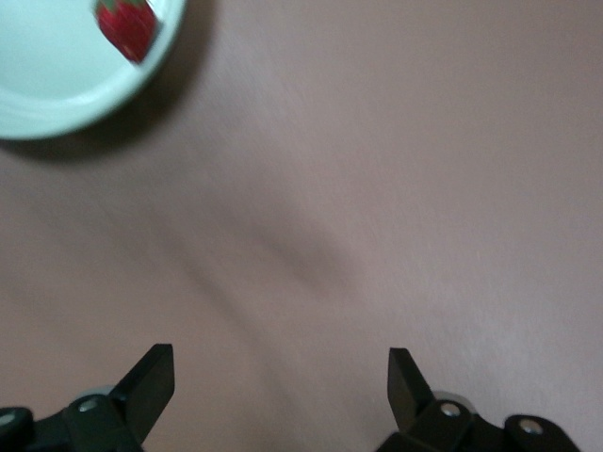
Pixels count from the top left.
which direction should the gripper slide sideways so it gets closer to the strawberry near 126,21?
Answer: left
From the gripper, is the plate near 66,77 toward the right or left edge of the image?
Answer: left
